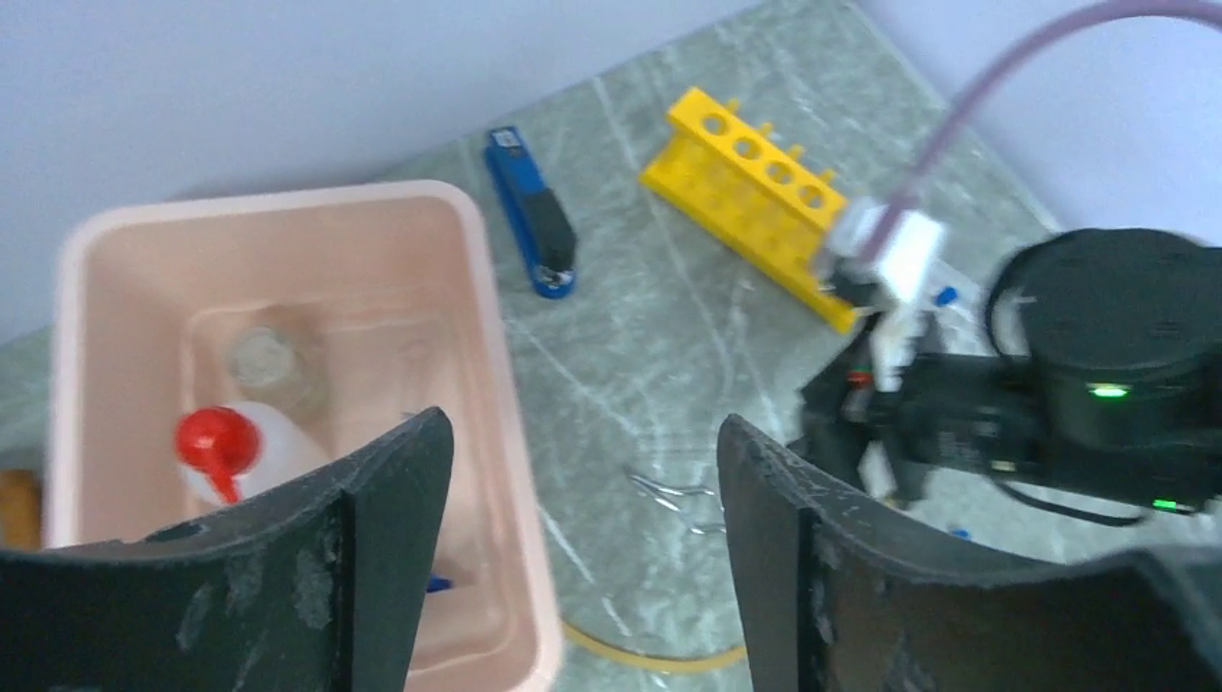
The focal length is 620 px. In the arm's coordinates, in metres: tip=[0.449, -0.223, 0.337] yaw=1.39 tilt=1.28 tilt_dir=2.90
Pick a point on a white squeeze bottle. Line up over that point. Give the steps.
White squeeze bottle: pixel (218, 440)
Where the gripper would land: (533, 515)
Gap right in the picture ≈ -0.154 m
Gap up in the picture ≈ 0.029 m
Picture right, in the arm's axes = (cos(yaw), sin(yaw)) = (cos(1.39), sin(1.39)) = (0.180, 0.984)
Picture up, in the arm's axes = (-sin(yaw), cos(yaw)) = (-0.984, 0.180)
Move = gap right * picture right + gap up * picture up = -0.154 * (0.180, 0.984) + 0.029 * (-0.984, 0.180) = (-0.056, -0.146) m
New position = tip + move = (0.449, -0.223) + (-0.056, -0.146) = (0.393, -0.369) m
Distance to move = sqrt((-0.056)^2 + (-0.146)^2) = 0.156 m
Lined up already (within 0.02 m)? 0.156 >= 0.02, so no
